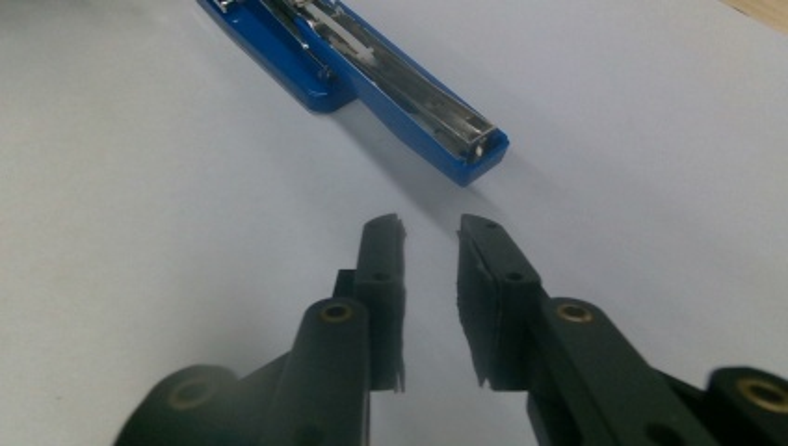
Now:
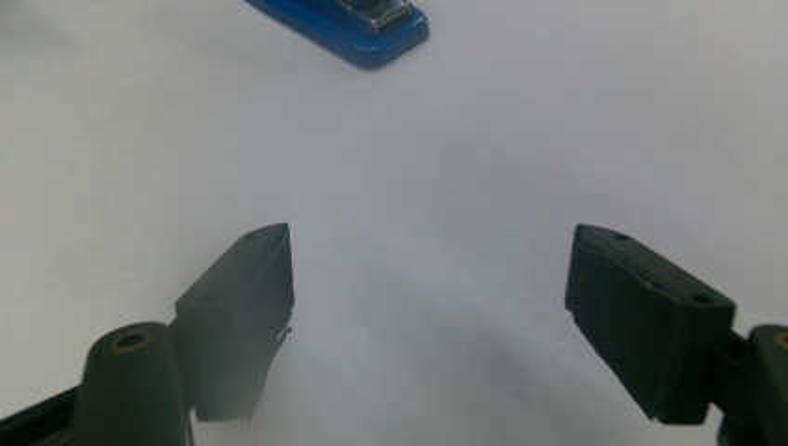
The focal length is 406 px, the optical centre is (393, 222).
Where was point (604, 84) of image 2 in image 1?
[558, 159]
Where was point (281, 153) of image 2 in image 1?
[213, 204]
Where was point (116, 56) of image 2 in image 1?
[62, 65]
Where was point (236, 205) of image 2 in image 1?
[158, 259]
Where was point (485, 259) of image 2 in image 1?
hidden
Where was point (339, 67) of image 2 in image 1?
[290, 107]
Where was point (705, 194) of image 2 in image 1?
[629, 300]
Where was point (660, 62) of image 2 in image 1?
[621, 138]
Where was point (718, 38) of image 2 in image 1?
[686, 116]
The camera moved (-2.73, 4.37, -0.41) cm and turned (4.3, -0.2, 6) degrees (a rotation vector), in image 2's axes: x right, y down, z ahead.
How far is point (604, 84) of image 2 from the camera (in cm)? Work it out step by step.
Match in image 1: (558, 159)
Lens distortion: small
With the camera's turn undone = (558, 159) rotated by (-4.3, 0.2, -6) degrees = (552, 173)
Disparity in y = 173 - 84 = 89 px
Pixels from centre = 173 - 222 = -49 px
Depth = (focal length * move down - pixels from centre * move ahead) / disparity = (406 * 4.37 - (-49) * (-0.41)) / 89 = (1774.22 - 20.09) / 89 = 1754.13 / 89 = 19.7 cm
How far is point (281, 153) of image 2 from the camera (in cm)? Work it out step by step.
Match in image 1: (213, 204)
Lens distortion: small
With the camera's turn undone = (213, 204) rotated by (-4.3, 0.2, -6) degrees = (215, 253)
Disparity in y = 253 - 153 = 100 px
Pixels from centre = 253 - 222 = 31 px
Depth = (focal length * move down - pixels from centre * move ahead) / disparity = (406 * 4.37 - 31 * (-0.41)) / 100 = (1774.22 - (-12.71)) / 100 = 1786.93 / 100 = 17.9 cm
